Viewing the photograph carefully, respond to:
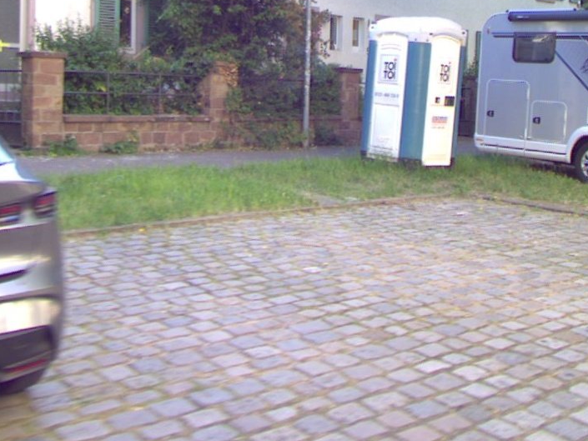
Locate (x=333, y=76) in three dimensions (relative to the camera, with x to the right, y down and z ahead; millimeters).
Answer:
(804, -2839, 16805)

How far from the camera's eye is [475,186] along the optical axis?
11.3 meters

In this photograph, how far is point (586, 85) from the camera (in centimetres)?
1275

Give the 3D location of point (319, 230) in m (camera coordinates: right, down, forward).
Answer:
(0.23, 0.09, 7.94)

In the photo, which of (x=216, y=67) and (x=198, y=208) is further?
(x=216, y=67)

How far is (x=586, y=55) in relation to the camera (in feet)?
41.7

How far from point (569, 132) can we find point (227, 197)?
653 centimetres

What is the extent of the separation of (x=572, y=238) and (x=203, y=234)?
11.6ft

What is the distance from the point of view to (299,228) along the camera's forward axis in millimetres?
7947

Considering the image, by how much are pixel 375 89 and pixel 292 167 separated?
217cm

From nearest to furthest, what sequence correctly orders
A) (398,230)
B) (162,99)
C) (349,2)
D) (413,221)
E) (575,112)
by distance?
(398,230), (413,221), (575,112), (162,99), (349,2)

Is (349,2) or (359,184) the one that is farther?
(349,2)

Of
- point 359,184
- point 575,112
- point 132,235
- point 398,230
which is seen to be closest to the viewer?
point 132,235

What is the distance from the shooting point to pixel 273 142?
49.5 ft

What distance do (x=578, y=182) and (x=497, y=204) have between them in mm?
2430

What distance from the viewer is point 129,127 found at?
13.4 meters

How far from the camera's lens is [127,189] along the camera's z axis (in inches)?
353

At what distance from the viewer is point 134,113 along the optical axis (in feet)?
43.9

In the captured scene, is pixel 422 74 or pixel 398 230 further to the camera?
pixel 422 74

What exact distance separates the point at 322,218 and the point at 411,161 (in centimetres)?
406

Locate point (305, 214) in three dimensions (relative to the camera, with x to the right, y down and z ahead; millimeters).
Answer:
(119, -62, 8794)

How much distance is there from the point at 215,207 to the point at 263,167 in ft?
9.42

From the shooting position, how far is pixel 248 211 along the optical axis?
861 cm
